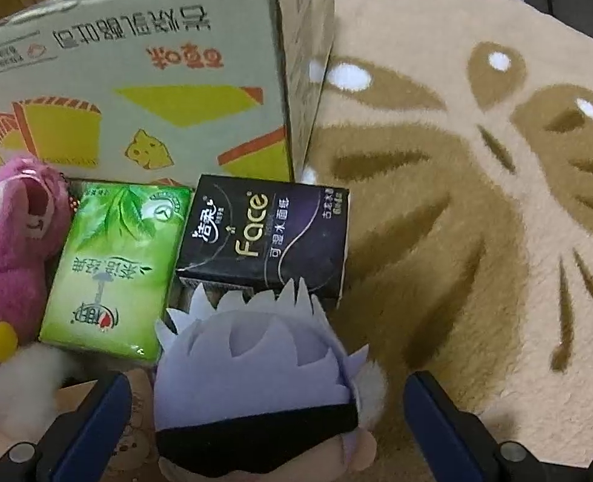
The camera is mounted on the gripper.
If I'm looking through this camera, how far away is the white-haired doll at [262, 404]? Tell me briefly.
About 91 millimeters from the camera.
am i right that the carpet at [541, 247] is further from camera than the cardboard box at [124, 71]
Yes
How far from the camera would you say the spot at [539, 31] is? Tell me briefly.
Around 268 millimeters.
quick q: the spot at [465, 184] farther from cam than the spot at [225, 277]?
Yes
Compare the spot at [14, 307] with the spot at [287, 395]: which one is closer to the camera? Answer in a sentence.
The spot at [287, 395] sits closer.
